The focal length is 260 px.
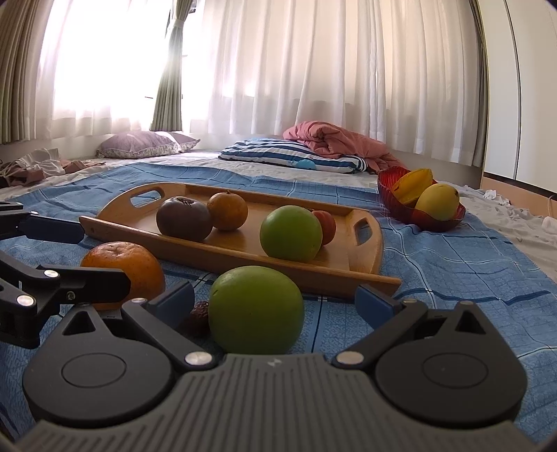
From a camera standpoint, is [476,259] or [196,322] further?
[476,259]

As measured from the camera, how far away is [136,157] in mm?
1251

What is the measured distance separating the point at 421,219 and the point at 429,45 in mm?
1732

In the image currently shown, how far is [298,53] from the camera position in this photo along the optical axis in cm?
153.4

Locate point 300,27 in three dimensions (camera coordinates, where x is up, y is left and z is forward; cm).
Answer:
(137.3, -18.0, 146.0)

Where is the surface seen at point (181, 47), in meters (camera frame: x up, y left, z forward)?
(1.311, 0.710, 1.538)

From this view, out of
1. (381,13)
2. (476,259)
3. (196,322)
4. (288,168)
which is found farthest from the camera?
(381,13)

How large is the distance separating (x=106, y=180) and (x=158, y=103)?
51.37 inches

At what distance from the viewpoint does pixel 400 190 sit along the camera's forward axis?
1.708 feet

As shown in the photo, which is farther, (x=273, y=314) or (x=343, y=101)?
(x=343, y=101)

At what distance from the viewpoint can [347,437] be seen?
32 mm

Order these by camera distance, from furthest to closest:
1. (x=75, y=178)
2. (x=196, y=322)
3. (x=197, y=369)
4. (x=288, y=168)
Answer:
(x=288, y=168) > (x=75, y=178) > (x=196, y=322) > (x=197, y=369)

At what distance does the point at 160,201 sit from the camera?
41.4 centimetres

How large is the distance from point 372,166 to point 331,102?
2.034 ft

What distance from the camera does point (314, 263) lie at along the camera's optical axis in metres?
0.276

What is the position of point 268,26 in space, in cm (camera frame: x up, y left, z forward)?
(141.2, 4.8, 149.9)

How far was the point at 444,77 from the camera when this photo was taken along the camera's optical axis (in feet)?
4.423

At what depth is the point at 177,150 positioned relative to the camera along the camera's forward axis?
1575mm

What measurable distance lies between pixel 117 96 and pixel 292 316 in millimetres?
1775

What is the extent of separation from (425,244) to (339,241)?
0.441ft

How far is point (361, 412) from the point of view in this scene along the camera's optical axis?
0.038 meters

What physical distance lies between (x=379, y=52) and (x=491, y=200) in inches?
47.21

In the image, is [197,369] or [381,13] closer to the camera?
[197,369]
